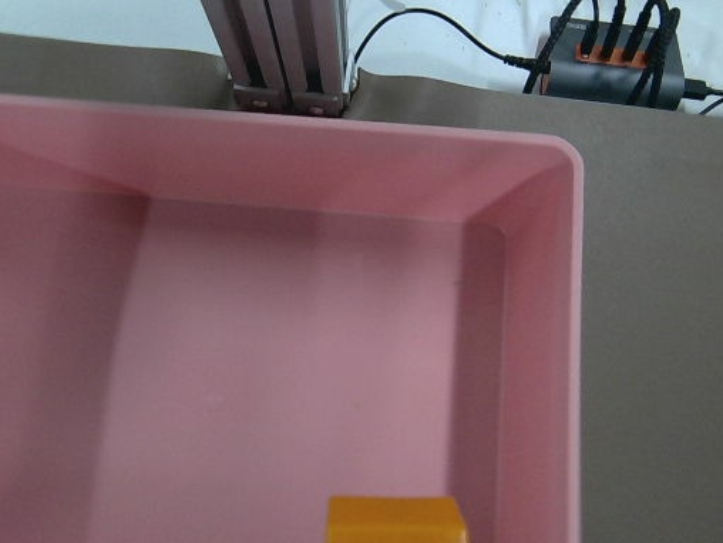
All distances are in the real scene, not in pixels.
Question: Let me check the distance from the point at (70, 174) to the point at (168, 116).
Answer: 11.0 cm or so.

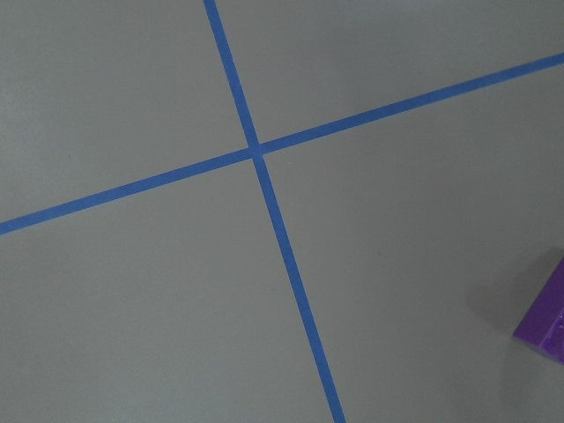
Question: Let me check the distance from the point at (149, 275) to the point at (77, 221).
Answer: 7.9 cm or so.

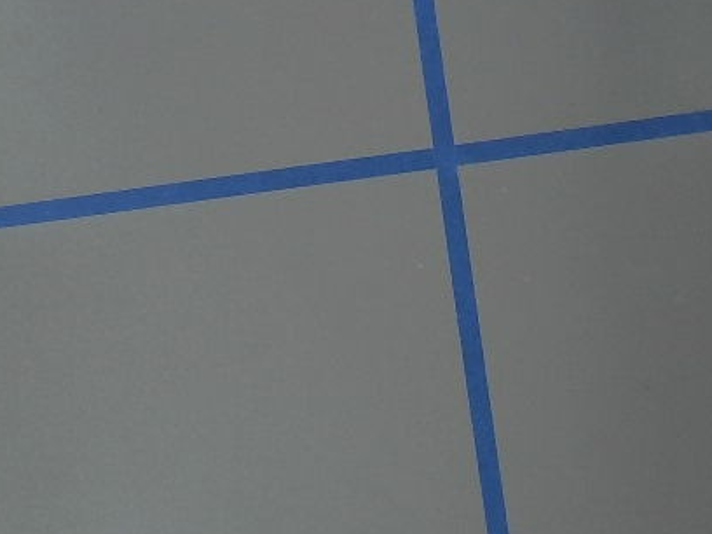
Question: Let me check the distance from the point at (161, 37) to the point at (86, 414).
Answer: 18.2 cm or so.

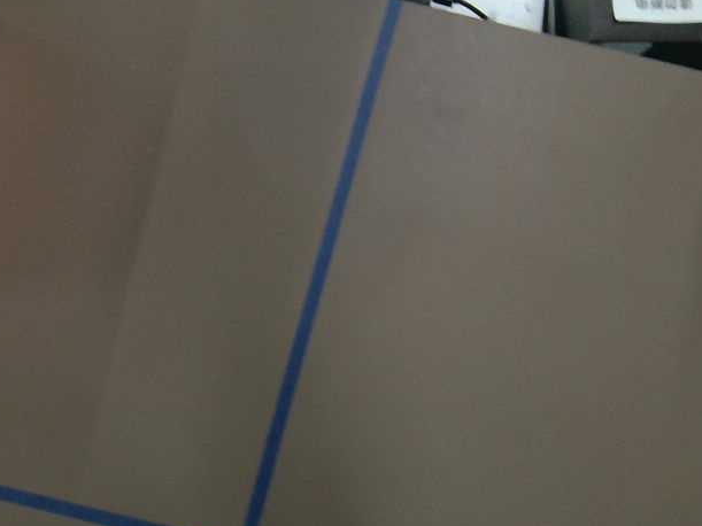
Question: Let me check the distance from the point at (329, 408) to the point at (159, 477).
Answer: 12.1 cm or so.

